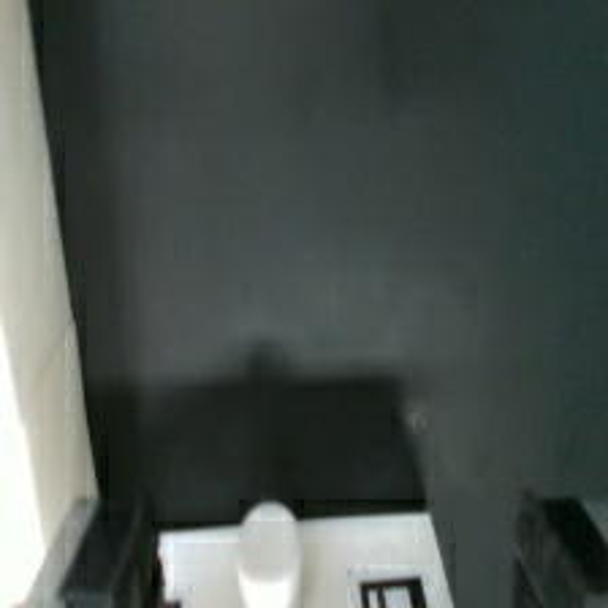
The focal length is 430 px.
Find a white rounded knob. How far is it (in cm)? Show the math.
Position in the image: (267, 557)
Edge pixels: (237, 555), (299, 555)
Span in pixels = 299 - 237 = 62 px
Actual span ≈ 1.8 cm
Depth = focal length × actual span / span in pixels = 430 × 1.8 / 62 = 12.5 cm
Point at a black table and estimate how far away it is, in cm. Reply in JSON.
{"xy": [327, 245], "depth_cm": 12.6}
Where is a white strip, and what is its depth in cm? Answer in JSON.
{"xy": [23, 272], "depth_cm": 10.5}
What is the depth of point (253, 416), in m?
0.139
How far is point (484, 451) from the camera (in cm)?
14.9
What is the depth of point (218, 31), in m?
0.109
